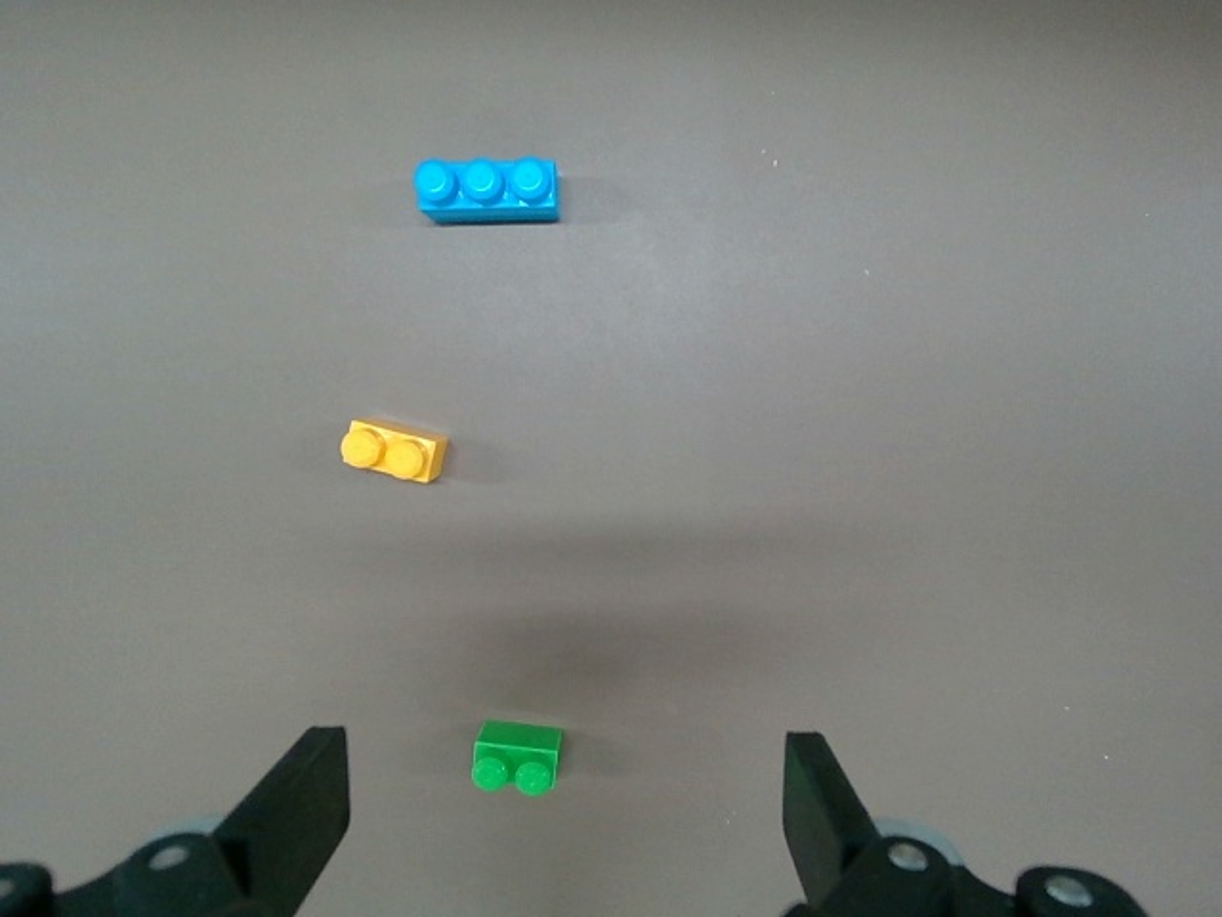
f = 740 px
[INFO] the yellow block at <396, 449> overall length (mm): 69
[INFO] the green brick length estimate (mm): 64
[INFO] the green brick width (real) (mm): 43
